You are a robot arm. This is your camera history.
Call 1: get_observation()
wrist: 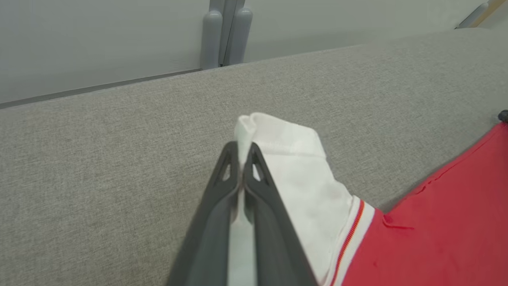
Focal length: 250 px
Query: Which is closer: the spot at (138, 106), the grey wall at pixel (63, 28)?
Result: It looks like the spot at (138, 106) is nearer.
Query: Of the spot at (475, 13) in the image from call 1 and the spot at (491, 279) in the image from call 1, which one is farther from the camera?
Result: The farther one is the spot at (475, 13) in the image from call 1.
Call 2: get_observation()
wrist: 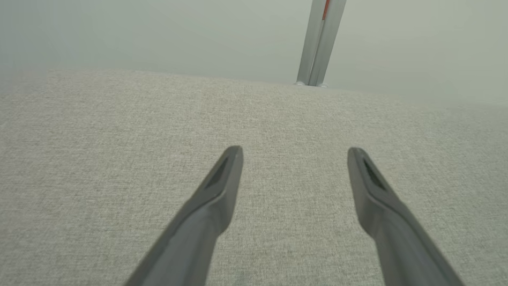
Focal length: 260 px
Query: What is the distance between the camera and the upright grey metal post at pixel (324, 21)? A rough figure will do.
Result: 24 inches.
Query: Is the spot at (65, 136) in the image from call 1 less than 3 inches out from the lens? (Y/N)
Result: N.
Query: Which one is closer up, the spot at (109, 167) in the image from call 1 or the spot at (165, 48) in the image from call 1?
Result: Should be the spot at (109, 167) in the image from call 1.
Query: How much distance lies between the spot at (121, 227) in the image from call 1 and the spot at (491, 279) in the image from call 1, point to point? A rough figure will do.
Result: Roughly 11 inches in a straight line.
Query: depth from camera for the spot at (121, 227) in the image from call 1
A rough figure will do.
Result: I'd estimate 6 inches.
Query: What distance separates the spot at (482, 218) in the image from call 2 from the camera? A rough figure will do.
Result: Somewhere near 8 inches.
